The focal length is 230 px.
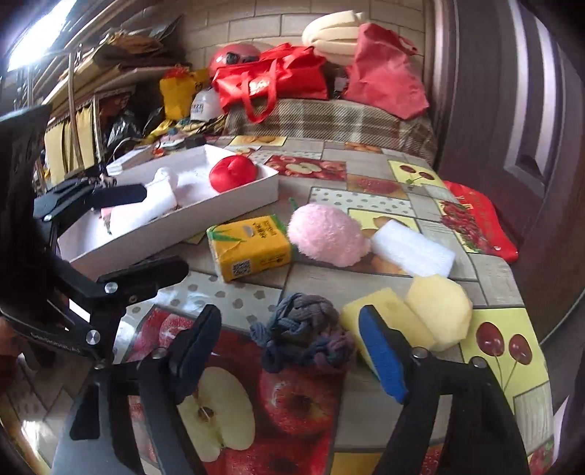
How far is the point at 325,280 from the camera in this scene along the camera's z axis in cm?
19.7

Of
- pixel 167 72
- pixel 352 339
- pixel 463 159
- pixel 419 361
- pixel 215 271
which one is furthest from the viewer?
pixel 167 72

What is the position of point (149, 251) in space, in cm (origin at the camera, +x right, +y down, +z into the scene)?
(-14.9, 0.4, 20.6)

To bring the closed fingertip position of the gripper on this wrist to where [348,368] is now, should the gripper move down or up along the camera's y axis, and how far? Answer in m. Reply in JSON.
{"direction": "down", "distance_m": 0.040}

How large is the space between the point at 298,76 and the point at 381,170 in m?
0.435

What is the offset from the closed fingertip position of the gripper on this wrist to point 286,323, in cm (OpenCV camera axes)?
(-0.3, 1.2, 1.0)

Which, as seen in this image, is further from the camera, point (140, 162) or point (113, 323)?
point (140, 162)

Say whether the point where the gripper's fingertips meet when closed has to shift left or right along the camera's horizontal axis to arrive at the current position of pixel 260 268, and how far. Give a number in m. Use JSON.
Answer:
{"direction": "left", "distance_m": 0.027}

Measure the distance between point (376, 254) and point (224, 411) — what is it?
19.4 cm

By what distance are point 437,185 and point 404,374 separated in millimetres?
450

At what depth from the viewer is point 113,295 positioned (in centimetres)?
7.7

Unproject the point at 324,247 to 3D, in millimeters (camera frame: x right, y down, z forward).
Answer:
(28, -1, 185)

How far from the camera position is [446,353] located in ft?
0.431

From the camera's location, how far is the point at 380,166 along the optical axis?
43.3 cm

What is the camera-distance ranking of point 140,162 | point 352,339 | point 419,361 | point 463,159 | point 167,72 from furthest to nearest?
point 167,72 > point 463,159 > point 140,162 > point 352,339 > point 419,361

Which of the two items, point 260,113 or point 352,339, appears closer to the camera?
point 352,339

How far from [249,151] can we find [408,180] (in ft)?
1.187

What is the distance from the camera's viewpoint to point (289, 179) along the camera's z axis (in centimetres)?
36.5

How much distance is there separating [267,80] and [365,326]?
2.454 feet

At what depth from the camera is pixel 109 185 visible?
287 millimetres

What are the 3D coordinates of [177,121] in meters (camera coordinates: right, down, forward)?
(-0.521, -0.586, 0.832)

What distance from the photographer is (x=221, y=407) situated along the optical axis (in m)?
0.108

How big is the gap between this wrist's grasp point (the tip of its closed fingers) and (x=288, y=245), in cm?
7.9

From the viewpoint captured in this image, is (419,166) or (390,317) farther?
(419,166)

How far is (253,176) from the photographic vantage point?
0.296 m

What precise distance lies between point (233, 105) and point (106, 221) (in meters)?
0.647

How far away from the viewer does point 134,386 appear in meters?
0.056
